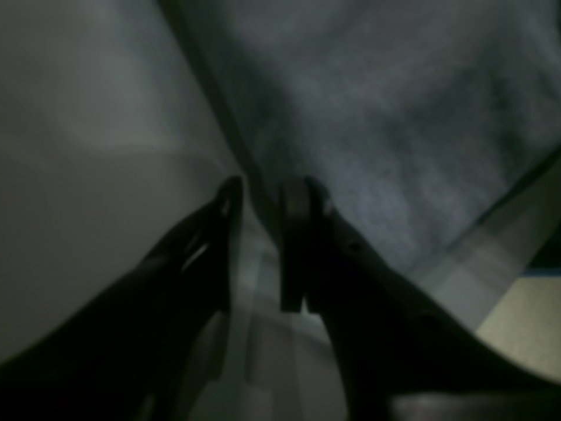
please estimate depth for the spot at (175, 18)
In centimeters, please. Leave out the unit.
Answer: 13.9
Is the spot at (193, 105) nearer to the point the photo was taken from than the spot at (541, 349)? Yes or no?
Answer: Yes.
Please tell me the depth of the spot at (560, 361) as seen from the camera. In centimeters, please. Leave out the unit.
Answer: 130.9
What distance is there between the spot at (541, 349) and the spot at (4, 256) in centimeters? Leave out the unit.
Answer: 172.3
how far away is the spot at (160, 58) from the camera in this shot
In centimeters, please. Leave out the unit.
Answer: 13.5
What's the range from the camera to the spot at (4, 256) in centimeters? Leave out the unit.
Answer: 10.6
